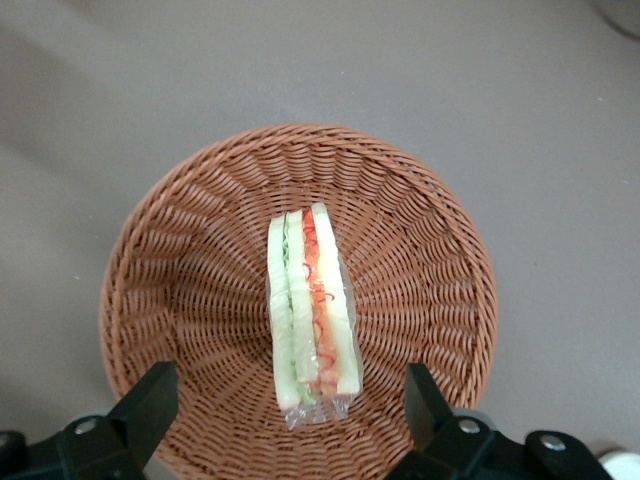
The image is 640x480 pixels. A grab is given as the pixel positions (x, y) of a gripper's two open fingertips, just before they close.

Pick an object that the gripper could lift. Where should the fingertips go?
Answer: [[245, 336], [385, 331]]

